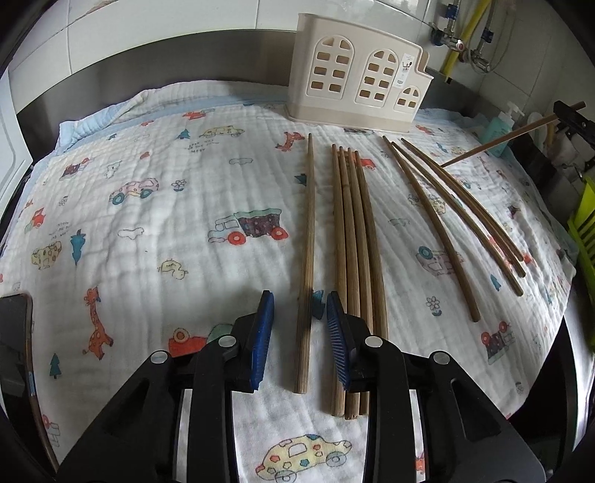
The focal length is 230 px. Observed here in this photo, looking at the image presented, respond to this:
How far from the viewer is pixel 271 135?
23.3 centimetres

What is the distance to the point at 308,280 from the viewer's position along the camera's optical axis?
0.138m

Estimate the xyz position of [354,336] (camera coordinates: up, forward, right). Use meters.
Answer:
(-0.037, 0.082, 0.021)

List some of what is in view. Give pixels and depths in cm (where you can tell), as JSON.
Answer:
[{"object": "cream utensil holder", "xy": [357, 73], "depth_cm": 21.1}, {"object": "single light wooden chopstick", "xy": [308, 238], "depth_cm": 15.6}, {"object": "phone", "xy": [15, 334]}, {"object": "patterned cloth", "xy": [156, 230], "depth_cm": 14.1}]

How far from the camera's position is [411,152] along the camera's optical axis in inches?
10.53

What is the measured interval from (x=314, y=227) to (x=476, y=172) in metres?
0.327

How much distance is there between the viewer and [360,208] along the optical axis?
0.583 ft

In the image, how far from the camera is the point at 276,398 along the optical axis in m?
0.096

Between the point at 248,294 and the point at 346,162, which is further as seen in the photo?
the point at 346,162

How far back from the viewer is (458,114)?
1.516ft

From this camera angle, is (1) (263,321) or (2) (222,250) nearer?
(1) (263,321)

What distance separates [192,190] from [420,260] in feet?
0.626

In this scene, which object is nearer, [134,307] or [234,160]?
[134,307]

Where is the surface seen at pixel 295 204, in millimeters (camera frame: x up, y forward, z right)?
(28, 175, -4)

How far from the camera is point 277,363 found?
4.25 inches

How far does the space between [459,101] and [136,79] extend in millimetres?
738

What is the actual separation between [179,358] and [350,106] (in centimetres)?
30.1

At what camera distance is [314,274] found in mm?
143
